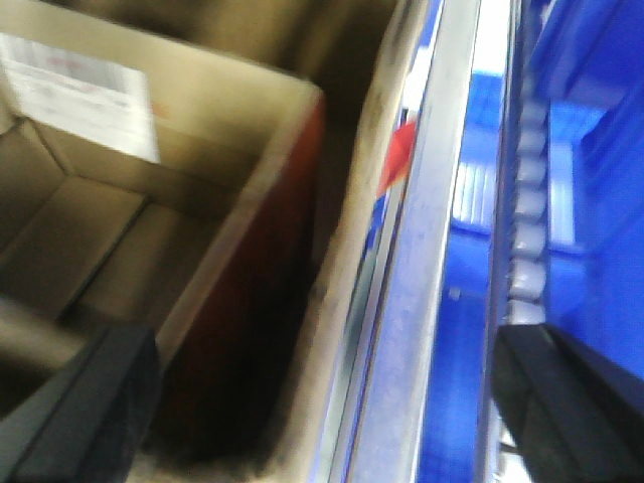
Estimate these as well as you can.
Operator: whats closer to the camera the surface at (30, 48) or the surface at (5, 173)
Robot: The surface at (30, 48).
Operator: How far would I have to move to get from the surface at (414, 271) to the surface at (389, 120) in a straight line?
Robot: ~17.9 cm.
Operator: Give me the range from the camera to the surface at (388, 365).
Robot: ~29.1 cm.
